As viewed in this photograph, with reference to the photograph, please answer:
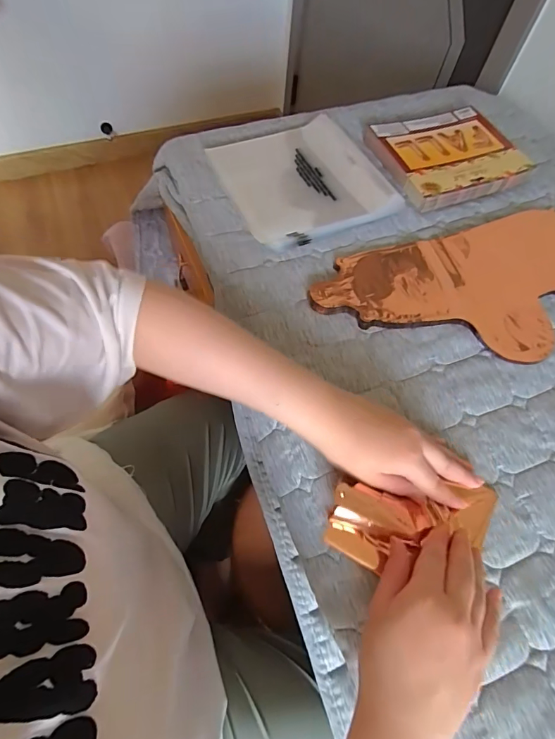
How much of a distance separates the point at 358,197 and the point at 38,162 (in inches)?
53.70

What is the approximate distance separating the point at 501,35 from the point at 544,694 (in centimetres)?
110.2

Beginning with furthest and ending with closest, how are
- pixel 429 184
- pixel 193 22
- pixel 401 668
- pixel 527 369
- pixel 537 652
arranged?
1. pixel 193 22
2. pixel 429 184
3. pixel 527 369
4. pixel 537 652
5. pixel 401 668

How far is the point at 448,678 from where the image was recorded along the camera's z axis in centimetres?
27.1

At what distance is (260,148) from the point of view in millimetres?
589

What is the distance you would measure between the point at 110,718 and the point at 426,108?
33.84 inches

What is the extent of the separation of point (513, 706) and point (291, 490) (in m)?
0.24

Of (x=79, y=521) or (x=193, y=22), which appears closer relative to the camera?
(x=79, y=521)

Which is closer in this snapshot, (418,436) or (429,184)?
(418,436)

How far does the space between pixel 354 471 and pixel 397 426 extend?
0.181 feet

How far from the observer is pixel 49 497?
274mm

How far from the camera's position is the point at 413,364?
0.46 meters

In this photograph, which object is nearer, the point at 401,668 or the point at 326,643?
the point at 401,668

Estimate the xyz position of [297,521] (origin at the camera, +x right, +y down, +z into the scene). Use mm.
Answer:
(20, 155, 417)

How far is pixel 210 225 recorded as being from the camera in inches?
21.05

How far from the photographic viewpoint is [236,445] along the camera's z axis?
2.247 feet

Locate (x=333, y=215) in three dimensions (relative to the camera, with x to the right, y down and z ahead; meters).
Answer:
(0.072, -0.199, 0.528)

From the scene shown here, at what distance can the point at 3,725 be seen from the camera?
0.19 metres

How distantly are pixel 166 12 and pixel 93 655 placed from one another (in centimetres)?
148.8

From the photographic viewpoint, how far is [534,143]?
0.69m

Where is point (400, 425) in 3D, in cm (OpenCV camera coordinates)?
(10.9, 5.0, 36.4)

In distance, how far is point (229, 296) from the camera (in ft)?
1.60

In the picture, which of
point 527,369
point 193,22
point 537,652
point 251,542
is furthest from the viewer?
point 193,22
